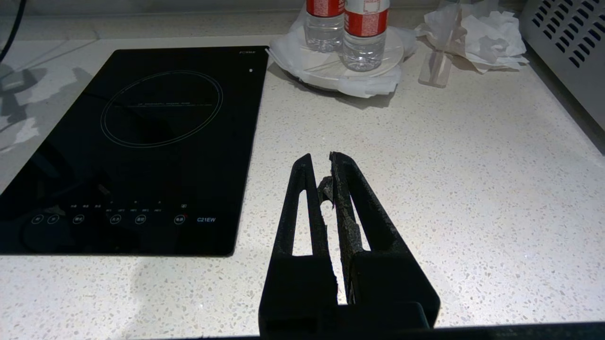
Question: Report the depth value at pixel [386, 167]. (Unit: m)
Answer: 0.394 meters

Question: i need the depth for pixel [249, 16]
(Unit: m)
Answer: 0.611 meters

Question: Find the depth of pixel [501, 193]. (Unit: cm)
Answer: 36.4 centimeters

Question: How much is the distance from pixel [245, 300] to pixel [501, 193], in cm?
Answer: 31.8 centimeters

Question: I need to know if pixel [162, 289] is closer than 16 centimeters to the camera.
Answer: No

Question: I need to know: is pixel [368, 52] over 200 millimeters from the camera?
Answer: Yes

